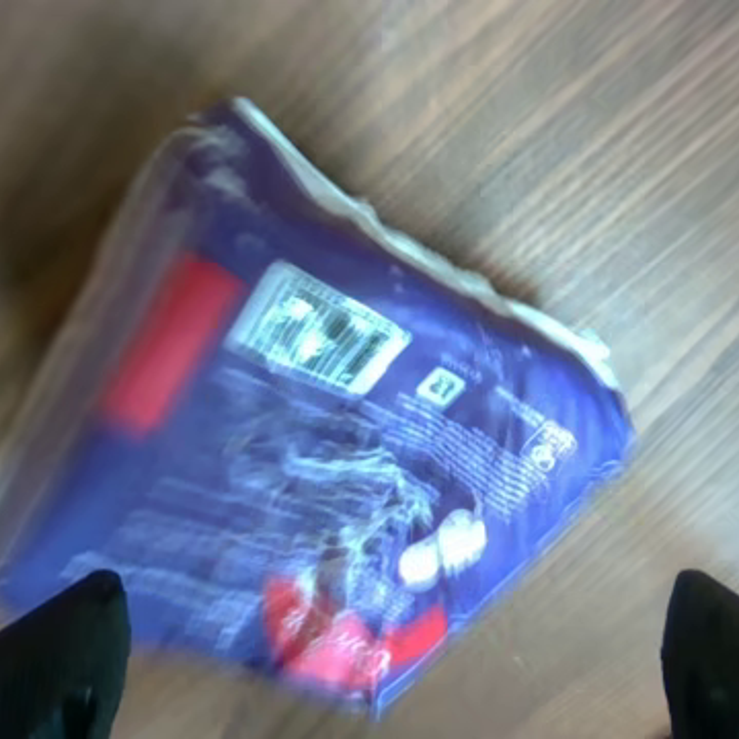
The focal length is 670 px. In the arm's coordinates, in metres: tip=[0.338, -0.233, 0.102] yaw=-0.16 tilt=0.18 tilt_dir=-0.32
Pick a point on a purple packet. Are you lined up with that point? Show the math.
Purple packet: pixel (321, 438)
Spot straight below the gripper: (337, 424)
Offset right in the image ≈ -0.003 m
Offset up in the image ≈ -0.004 m
Image right, in the arm's axes = (cos(yaw), sin(yaw)) = (cos(-0.16), sin(-0.16)) = (0.987, -0.159)
Image up, in the arm's axes = (-sin(yaw), cos(yaw)) = (0.159, 0.987)
Move = offset right × image right + offset up × image up = -0.003 × (0.987, -0.159) + (-0.004) × (0.159, 0.987) = (-0.004, -0.003) m
Target = tip + move = (0.338, -0.233) + (-0.004, -0.003) = (0.334, -0.236) m
Length of the move = √((-0.004)² + (-0.003)²) = 0.005 m
Lined up (within 0.02 m)? 0.005 < 0.02, so yes
